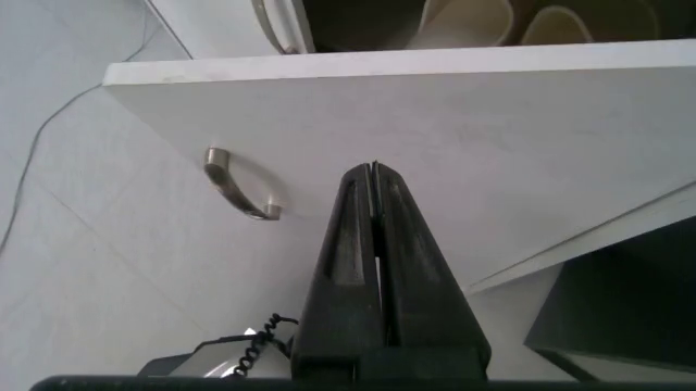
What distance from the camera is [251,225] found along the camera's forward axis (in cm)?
88.9

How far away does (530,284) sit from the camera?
2.811 ft
